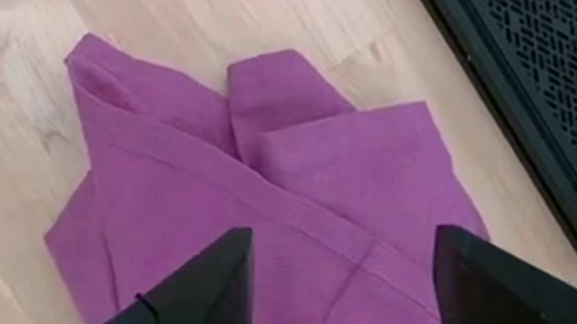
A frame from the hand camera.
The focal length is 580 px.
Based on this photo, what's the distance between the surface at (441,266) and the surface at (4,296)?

Just about 22.8cm.

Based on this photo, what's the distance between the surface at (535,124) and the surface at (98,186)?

Just about 21.9cm.

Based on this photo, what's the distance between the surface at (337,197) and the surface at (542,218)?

Just about 12.8cm.

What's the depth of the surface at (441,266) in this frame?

Approximately 10.1cm.

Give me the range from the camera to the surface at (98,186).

It's 23.0cm away.

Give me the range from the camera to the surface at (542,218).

Its depth is about 30.8cm.

